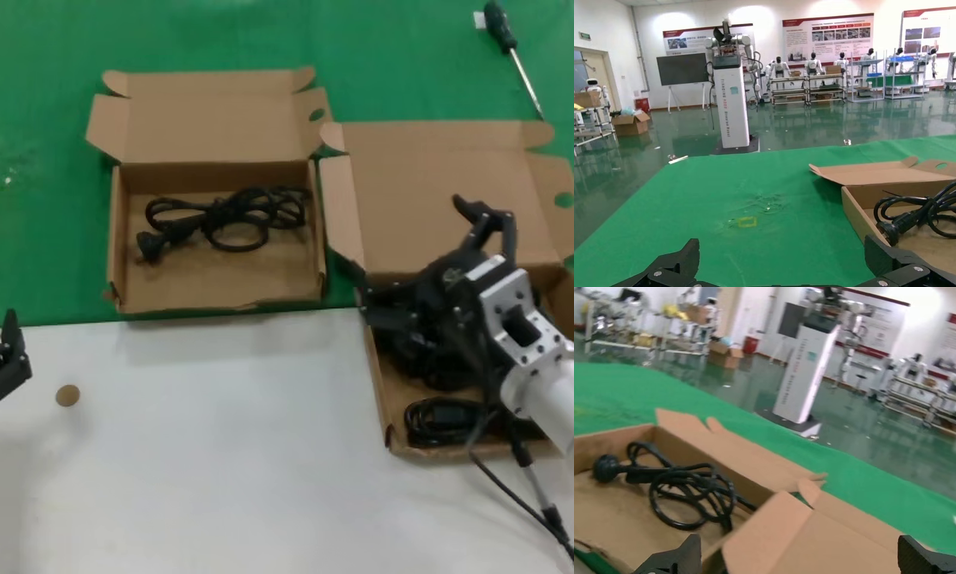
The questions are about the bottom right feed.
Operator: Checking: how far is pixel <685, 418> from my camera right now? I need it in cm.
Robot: 57 cm.
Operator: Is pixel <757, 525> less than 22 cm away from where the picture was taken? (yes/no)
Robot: No.
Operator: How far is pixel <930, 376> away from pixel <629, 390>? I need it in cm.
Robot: 649 cm.
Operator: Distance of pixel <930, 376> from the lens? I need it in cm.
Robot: 581 cm.
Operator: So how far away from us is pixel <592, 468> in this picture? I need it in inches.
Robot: 15 in.
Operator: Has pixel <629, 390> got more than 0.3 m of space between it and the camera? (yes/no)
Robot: Yes.
